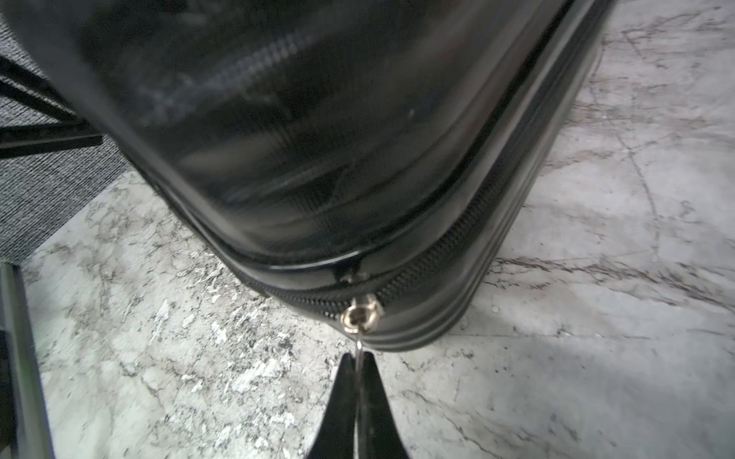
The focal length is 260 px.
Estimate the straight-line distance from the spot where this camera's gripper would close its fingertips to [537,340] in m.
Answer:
0.130

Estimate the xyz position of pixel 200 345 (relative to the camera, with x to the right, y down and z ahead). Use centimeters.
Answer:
(-14.9, 10.9, 24.3)

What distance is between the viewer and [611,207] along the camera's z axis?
189 mm

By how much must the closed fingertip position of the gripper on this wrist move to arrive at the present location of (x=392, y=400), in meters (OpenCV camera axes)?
(0.022, 0.058, 0.073)

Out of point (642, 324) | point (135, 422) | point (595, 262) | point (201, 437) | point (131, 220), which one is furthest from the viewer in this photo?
point (131, 220)

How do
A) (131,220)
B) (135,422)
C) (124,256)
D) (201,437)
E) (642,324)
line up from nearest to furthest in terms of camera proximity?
(642,324) < (201,437) < (135,422) < (124,256) < (131,220)

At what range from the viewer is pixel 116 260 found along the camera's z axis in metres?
0.373

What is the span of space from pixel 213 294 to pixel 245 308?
2.00 inches

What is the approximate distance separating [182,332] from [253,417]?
0.403 feet

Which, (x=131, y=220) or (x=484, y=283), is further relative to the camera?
(x=131, y=220)

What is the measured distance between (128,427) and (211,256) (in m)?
0.155

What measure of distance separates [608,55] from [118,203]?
754 mm

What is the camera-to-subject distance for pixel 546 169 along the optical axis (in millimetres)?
223

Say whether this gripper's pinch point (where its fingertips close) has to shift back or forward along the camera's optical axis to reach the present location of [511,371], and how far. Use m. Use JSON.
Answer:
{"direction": "forward", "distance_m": 0.062}

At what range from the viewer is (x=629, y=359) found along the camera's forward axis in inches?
5.60

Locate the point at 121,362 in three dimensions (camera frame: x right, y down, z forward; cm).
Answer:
(-24.3, 13.4, 26.3)

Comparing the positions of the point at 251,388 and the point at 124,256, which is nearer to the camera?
the point at 251,388

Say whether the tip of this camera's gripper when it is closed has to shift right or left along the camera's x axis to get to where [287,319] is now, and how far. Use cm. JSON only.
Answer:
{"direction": "left", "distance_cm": 6.3}

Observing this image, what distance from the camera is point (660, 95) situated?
22.6 cm

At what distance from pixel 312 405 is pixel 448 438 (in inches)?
3.60

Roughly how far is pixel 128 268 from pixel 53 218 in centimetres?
30.6

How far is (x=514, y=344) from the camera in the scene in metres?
0.163

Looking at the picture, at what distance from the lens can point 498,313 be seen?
17.6cm

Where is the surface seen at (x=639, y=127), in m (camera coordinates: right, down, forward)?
(0.237, -0.075, 0.216)

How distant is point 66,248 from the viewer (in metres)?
0.443

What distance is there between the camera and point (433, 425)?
0.155 m

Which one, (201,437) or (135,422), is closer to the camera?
(201,437)
